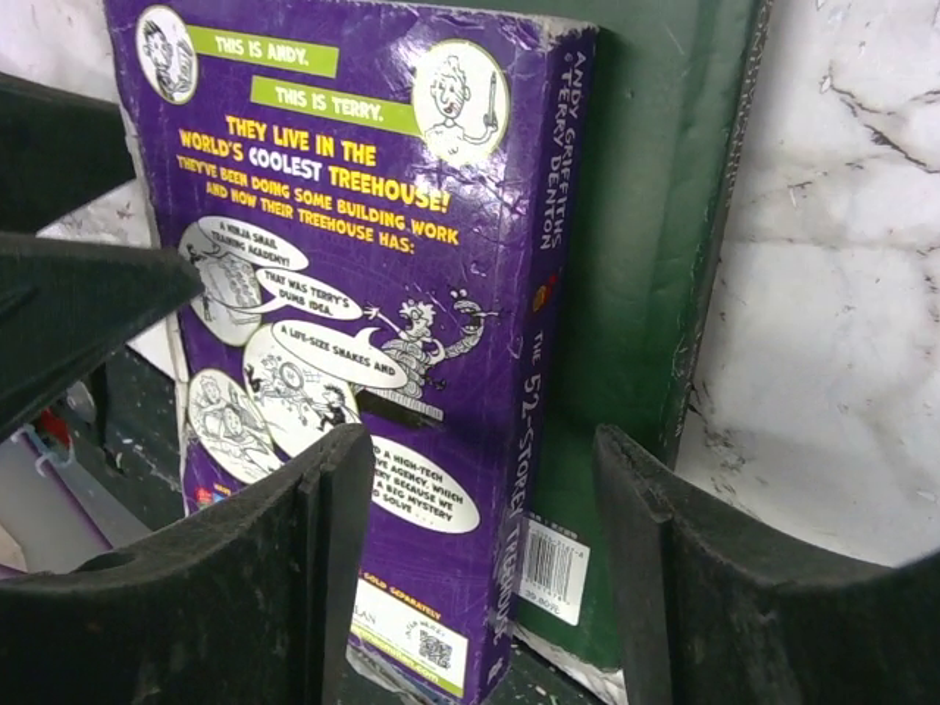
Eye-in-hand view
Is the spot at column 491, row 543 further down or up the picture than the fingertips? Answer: down
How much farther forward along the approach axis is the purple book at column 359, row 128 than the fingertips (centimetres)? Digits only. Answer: 4.8
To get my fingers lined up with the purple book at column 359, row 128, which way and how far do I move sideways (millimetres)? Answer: 27 left
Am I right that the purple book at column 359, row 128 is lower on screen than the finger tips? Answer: no
